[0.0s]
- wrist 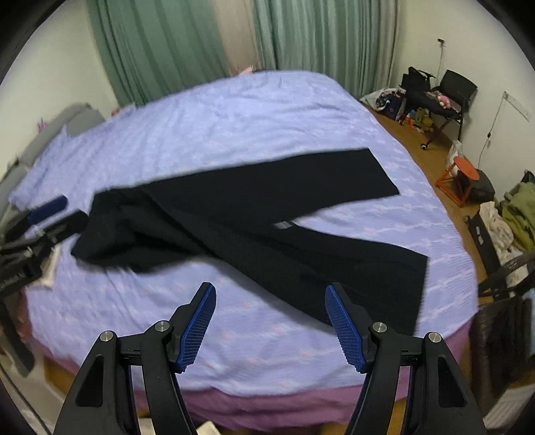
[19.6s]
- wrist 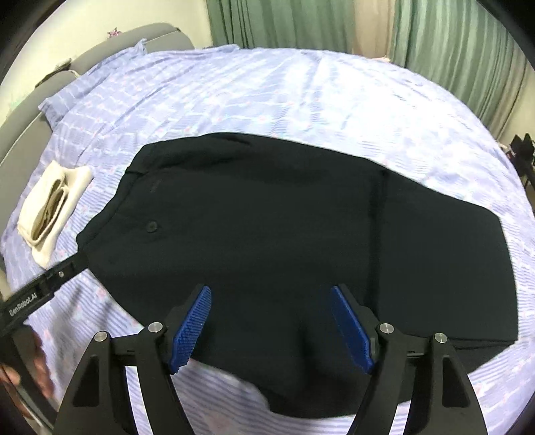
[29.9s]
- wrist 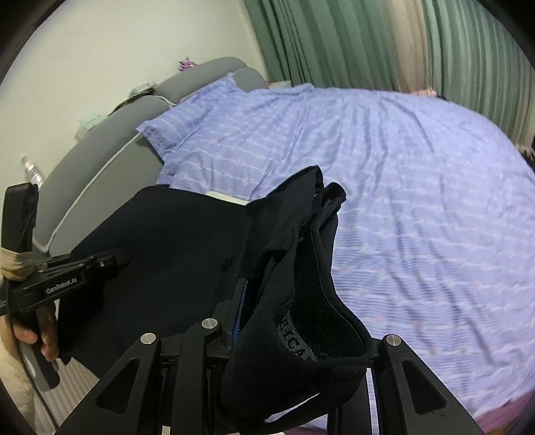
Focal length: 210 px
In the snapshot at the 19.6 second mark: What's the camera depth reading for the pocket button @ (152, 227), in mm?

215 mm.

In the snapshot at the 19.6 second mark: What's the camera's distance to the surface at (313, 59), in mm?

576 mm.

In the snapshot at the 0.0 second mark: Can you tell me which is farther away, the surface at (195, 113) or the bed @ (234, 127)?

The surface at (195, 113).

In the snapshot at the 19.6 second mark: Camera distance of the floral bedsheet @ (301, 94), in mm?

368 mm.

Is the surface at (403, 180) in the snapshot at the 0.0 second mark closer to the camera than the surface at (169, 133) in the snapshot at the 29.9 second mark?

Yep.

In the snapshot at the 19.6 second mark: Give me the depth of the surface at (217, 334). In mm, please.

144 mm.

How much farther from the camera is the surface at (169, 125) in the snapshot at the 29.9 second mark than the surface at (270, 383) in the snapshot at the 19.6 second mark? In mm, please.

590 mm.

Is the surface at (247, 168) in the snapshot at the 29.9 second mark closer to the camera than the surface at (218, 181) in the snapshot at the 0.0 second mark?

Nope.

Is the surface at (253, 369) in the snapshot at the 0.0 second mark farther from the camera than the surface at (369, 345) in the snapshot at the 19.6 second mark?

Yep.

